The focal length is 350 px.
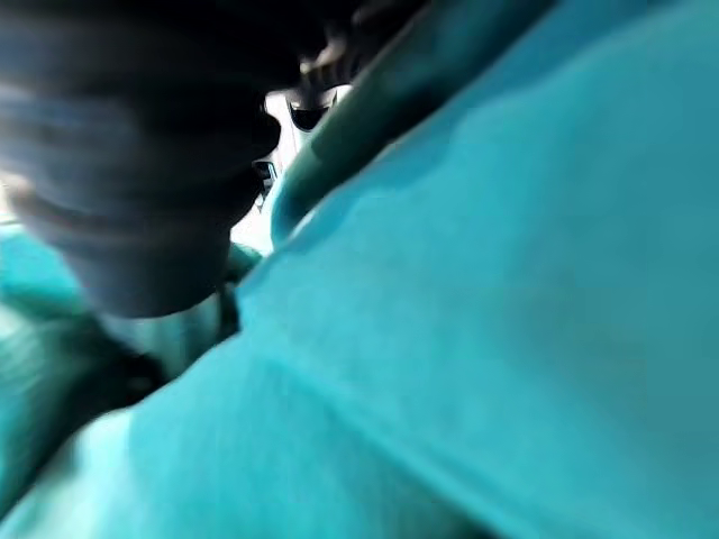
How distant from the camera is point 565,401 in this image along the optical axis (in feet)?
0.212

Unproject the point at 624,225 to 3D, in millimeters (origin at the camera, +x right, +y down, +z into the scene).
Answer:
(53, -11, 66)

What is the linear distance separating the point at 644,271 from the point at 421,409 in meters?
0.049

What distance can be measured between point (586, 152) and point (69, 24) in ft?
0.417

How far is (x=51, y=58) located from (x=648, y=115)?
0.142 meters

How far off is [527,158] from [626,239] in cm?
2.6

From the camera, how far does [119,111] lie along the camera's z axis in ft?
0.344

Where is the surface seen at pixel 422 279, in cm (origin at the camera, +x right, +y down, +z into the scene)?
(2.0, -0.2, 8.7)

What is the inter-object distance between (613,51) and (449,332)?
0.224ft

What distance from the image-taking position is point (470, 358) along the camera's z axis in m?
0.076

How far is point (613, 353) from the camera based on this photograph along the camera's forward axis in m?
0.062

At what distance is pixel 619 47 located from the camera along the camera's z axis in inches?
2.87

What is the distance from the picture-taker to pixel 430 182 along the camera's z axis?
9.0 cm

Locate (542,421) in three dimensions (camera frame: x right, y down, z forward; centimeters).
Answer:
(3.7, 2.5, 6.5)

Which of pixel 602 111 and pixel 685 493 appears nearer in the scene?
pixel 685 493

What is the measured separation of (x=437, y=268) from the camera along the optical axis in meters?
0.085

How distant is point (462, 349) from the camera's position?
0.078 m

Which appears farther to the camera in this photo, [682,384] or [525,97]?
[525,97]

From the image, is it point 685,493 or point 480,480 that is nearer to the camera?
point 685,493

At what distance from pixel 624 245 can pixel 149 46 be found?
0.401 feet

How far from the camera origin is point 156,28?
0.309ft
